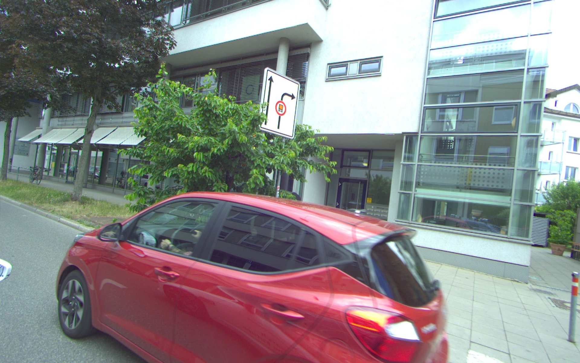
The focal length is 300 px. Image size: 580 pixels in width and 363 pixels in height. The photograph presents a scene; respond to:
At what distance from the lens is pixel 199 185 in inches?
233

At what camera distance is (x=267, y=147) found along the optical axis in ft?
18.1

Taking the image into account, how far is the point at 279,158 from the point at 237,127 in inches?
38.6

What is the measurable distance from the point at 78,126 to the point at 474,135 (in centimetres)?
2440

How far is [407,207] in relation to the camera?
939 cm

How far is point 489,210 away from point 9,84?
68.7 feet

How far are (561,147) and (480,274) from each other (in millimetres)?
34788

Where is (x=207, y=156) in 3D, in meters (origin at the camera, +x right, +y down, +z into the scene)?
(-1.53, -0.58, 5.43)

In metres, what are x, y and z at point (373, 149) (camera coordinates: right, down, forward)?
(3.49, -1.62, 12.64)

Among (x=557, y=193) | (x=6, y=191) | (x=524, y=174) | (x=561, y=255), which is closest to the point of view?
(x=524, y=174)

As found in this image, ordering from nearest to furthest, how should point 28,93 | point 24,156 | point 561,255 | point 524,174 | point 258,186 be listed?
point 258,186 < point 524,174 < point 28,93 < point 561,255 < point 24,156

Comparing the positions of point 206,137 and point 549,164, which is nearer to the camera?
point 206,137

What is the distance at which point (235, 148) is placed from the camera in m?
5.44

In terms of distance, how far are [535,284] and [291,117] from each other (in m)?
7.47

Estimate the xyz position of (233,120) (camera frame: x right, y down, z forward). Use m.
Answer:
(-0.99, -1.14, 5.11)

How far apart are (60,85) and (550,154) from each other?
142 feet

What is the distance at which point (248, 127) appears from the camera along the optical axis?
5.37 metres

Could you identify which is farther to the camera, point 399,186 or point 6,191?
point 6,191

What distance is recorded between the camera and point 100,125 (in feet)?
65.1

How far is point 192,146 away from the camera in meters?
5.39

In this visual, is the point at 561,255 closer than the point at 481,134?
No

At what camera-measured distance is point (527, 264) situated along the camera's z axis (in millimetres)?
7626

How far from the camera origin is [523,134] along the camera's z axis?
7.87 m
